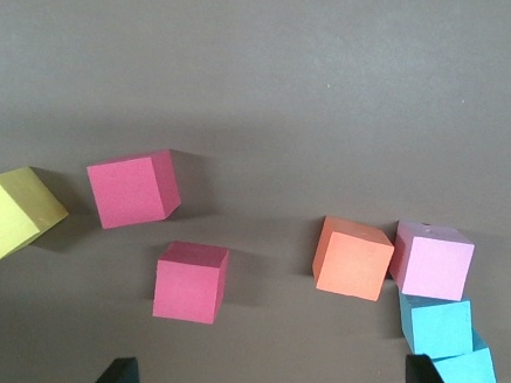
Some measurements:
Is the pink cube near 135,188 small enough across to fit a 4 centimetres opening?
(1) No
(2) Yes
1
